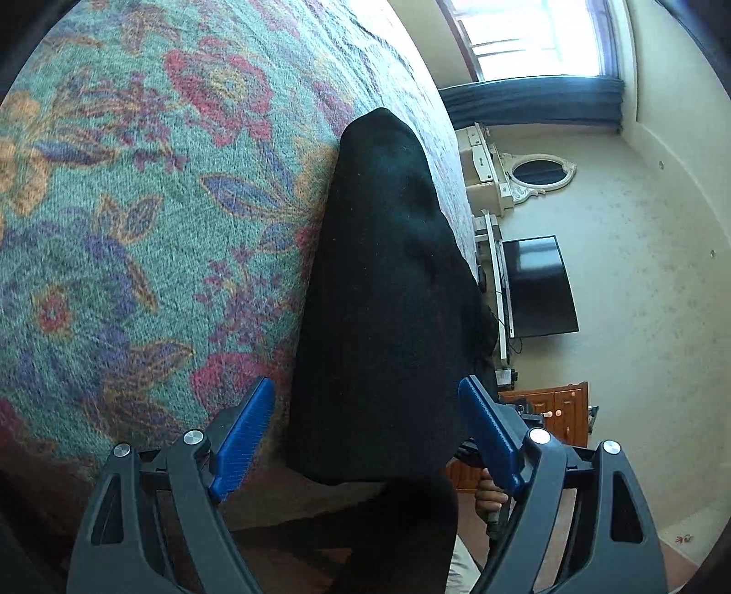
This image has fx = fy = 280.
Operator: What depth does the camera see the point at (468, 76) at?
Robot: 2.14 m
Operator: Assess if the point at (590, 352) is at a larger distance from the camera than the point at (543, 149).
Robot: No
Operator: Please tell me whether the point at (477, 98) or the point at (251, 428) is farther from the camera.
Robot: The point at (477, 98)
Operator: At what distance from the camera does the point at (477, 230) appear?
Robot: 2.15 m
